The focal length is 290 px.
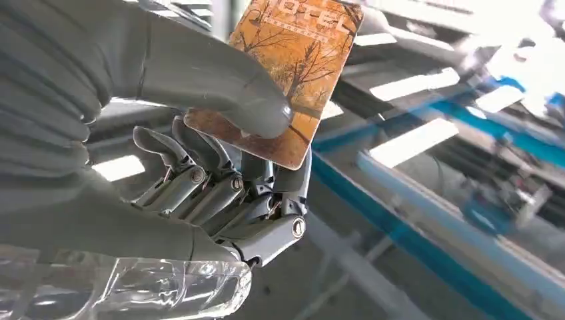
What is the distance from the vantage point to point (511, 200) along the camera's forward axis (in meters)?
1.70

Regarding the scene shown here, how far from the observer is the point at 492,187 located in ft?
6.05

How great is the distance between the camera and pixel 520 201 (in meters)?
1.66

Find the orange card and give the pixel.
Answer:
[294,74]

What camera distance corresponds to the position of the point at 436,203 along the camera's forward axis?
6.808 feet

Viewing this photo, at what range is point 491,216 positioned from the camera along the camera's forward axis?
1.75 metres

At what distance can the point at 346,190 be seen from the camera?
7.565 ft

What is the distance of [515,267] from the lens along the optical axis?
1.78 metres

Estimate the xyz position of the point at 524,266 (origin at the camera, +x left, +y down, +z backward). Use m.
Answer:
(-1.467, 0.634, -1.738)

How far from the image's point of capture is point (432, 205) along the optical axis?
6.852ft
